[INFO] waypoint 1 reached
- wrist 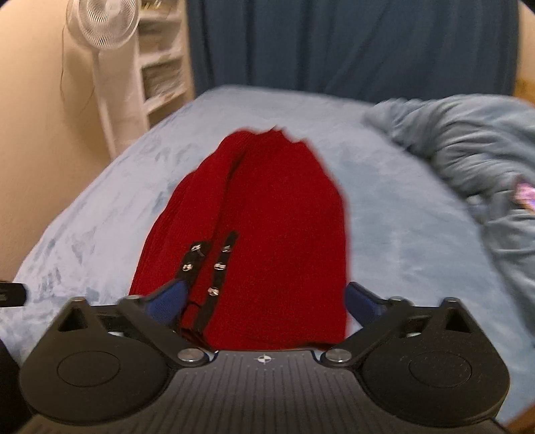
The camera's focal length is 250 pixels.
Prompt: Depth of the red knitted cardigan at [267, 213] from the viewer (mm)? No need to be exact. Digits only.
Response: 422

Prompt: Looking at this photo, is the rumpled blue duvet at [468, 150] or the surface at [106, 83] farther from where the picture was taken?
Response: surface at [106, 83]

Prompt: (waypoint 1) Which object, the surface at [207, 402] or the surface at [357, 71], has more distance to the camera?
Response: surface at [357, 71]

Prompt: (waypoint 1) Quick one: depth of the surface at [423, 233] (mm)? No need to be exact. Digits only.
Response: 446

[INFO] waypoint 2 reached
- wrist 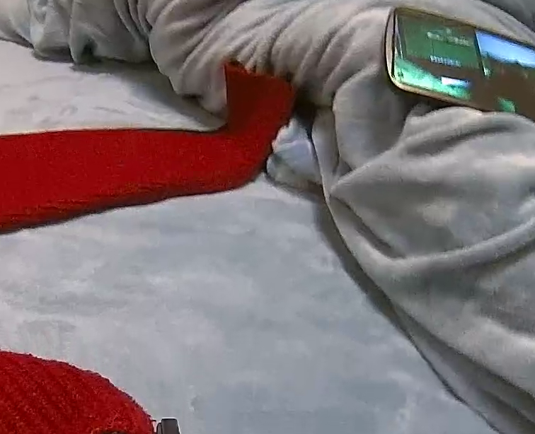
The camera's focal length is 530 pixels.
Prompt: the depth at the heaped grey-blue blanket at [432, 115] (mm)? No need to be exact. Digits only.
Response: 331

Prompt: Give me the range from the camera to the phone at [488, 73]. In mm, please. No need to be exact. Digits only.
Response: 337

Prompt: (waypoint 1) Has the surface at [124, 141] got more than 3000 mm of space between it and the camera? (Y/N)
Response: N.

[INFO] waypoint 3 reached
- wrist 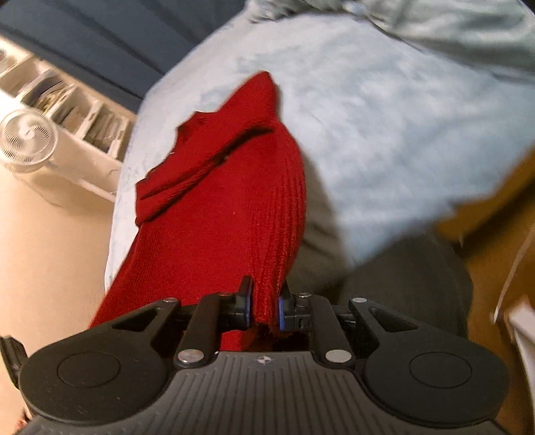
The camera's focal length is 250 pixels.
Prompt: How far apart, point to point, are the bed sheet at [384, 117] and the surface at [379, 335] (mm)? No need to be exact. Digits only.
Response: 360

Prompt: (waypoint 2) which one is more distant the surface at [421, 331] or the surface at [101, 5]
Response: surface at [101, 5]

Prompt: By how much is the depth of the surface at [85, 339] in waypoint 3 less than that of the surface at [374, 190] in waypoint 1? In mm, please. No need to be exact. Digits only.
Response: 498

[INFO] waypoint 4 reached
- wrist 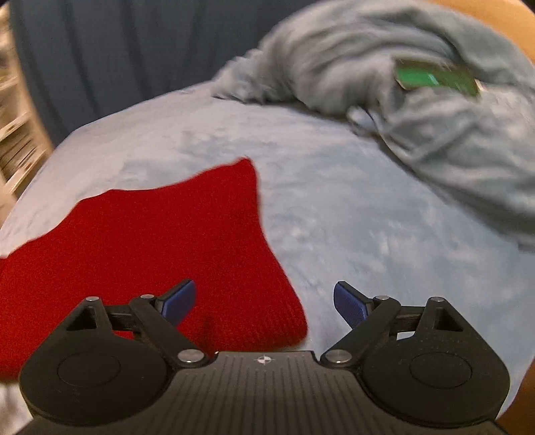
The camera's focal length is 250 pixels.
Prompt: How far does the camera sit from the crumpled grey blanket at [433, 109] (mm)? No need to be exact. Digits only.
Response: 287

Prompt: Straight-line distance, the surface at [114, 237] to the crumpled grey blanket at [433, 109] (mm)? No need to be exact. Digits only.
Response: 515

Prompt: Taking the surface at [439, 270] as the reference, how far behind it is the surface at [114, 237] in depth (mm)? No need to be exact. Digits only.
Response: 76

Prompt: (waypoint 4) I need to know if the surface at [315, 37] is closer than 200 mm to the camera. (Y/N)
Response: N.

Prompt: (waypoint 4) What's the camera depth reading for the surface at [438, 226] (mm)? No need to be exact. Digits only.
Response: 283

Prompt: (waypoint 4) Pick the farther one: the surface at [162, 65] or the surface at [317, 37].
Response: surface at [162, 65]

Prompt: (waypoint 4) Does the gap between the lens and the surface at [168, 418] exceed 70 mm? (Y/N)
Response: N.

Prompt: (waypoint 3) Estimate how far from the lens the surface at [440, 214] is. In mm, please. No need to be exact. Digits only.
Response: 245

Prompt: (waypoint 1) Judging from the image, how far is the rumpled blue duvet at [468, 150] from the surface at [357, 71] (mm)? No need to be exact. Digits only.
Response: 896

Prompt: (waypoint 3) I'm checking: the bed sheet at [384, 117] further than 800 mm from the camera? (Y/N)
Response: N.

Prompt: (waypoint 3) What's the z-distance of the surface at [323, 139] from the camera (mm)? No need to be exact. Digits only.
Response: 380

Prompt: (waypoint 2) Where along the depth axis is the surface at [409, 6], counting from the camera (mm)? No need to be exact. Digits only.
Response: 359

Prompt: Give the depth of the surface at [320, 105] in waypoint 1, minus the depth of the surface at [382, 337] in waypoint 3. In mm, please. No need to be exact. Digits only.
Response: 1025

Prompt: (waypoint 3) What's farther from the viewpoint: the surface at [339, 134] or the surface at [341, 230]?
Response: surface at [339, 134]

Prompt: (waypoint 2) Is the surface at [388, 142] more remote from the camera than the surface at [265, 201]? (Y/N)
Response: N.

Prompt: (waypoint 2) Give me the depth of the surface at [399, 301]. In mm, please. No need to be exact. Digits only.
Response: 347

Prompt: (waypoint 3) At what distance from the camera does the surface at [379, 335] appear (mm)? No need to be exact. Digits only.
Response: 63

